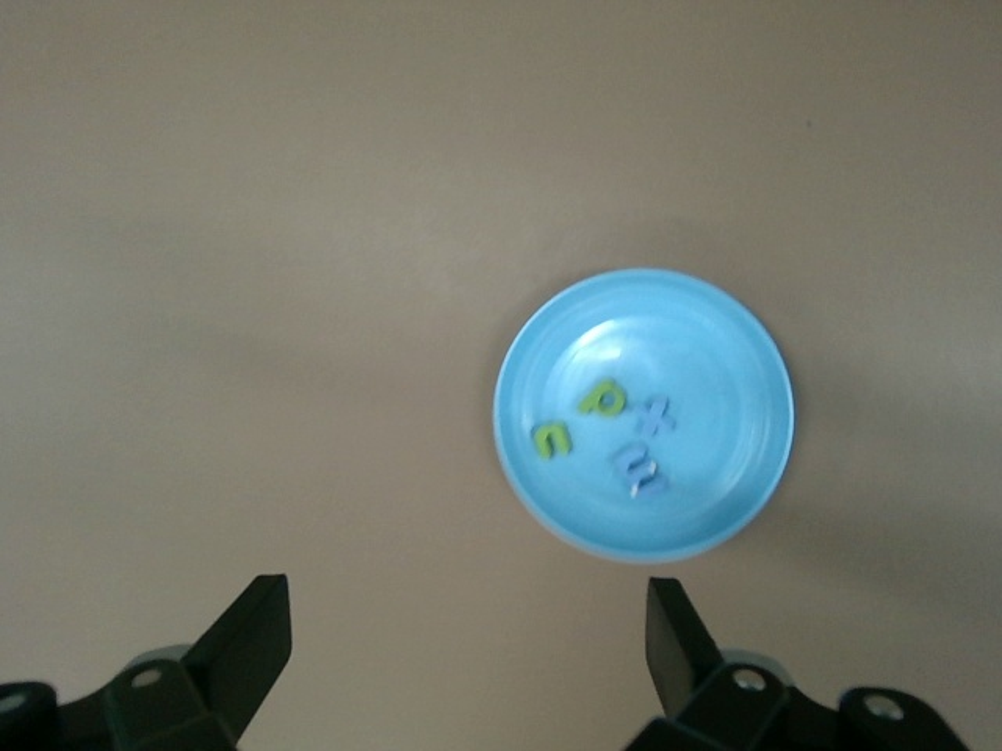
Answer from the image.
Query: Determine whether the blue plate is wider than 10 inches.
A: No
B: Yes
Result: A
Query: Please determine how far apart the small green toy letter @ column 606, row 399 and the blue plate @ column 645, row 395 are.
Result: 1.1 inches
